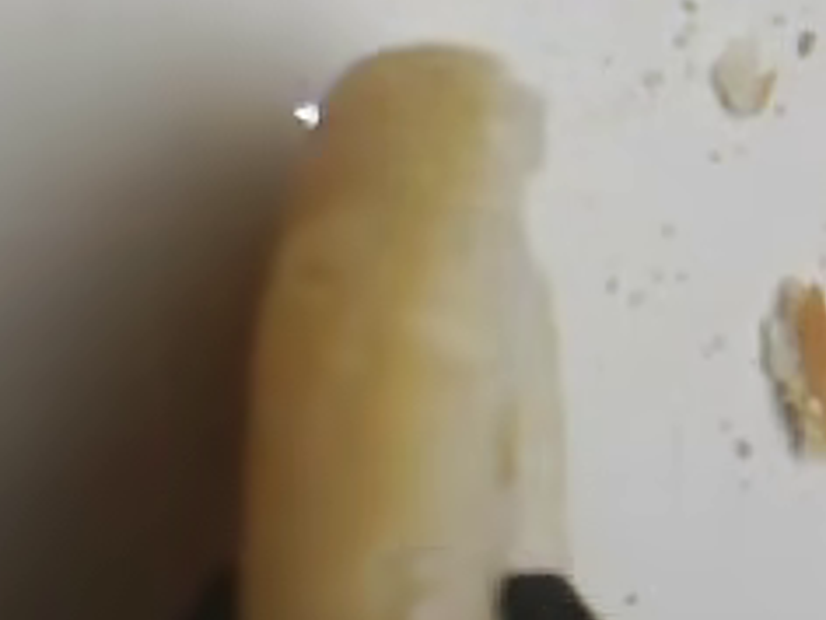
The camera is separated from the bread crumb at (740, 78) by 18.9 cm.
